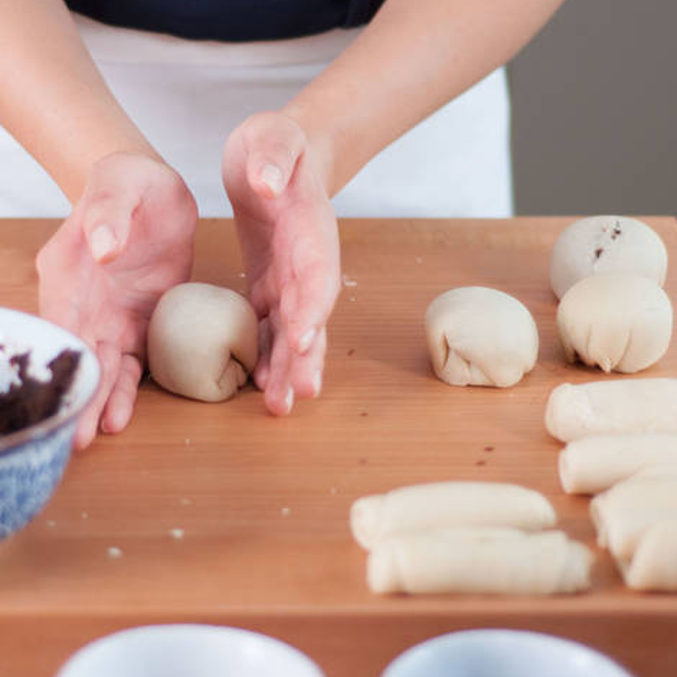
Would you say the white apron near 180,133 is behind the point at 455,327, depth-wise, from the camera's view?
yes
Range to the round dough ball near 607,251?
~1011mm
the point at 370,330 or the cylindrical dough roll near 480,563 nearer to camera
the cylindrical dough roll near 480,563
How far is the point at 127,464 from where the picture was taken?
~855mm
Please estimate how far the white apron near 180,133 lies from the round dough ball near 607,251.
~318mm
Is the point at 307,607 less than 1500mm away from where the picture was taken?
yes
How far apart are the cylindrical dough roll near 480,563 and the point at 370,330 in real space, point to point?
~267mm
